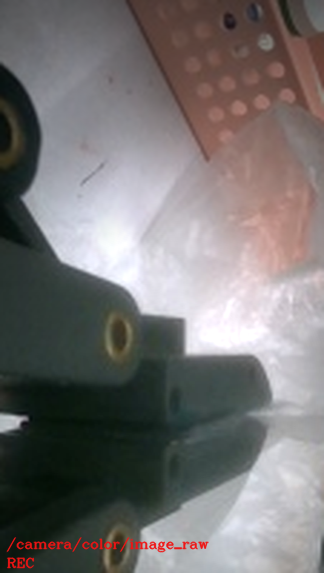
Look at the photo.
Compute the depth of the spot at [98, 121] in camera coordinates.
327 mm
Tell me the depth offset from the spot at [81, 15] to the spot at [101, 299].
-255 mm
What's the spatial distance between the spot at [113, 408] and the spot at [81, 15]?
286 mm
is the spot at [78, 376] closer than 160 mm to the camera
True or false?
true
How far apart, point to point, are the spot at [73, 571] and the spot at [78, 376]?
20 mm
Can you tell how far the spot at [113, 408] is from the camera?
82 mm
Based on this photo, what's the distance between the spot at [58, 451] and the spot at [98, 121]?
266 mm
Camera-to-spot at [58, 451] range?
82 mm
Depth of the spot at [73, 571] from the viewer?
63 mm
